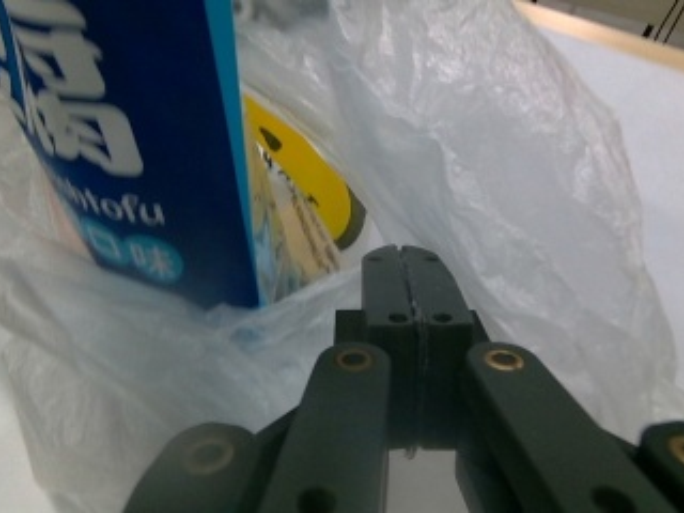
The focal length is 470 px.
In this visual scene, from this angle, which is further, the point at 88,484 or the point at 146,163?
the point at 88,484

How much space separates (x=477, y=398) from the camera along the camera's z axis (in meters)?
0.065

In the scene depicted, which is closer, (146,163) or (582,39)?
(146,163)

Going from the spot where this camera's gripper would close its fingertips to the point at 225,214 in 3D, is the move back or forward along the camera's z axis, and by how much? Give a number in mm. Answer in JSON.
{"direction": "back", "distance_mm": 31}

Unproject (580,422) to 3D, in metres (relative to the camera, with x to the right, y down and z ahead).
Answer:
(0.029, 0.020, 0.056)

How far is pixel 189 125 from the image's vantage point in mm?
84

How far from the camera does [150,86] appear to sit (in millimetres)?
79

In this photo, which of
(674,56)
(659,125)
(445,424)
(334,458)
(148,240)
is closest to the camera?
(334,458)

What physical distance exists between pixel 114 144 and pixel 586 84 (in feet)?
1.079

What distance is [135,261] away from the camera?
0.099 metres

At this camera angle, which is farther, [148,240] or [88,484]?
[88,484]

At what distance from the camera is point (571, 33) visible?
375mm

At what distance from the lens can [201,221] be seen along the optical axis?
0.084 metres

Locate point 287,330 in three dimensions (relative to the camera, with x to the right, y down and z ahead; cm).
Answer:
(-1.3, 1.8, 11.6)

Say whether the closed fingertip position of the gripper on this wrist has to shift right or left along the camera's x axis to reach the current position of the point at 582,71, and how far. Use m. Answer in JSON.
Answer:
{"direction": "right", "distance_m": 0.163}

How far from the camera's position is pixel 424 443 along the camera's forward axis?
7.8cm

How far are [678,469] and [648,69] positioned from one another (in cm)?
36.7

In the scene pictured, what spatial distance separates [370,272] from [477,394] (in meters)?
0.039

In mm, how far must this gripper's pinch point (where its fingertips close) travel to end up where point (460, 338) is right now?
35

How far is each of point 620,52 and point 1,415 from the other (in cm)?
44.5

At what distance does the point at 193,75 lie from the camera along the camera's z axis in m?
0.076

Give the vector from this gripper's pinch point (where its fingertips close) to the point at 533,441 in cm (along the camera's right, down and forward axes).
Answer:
(1.0, 1.5, -5.9)

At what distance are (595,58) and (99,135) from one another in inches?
14.47

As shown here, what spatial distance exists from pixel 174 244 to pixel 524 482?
0.289ft

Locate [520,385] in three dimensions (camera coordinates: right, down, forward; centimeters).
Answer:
(2.5, 1.8, 6.3)

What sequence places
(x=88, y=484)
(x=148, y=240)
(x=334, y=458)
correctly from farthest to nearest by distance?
(x=88, y=484) → (x=148, y=240) → (x=334, y=458)

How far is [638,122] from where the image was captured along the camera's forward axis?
28.6 centimetres
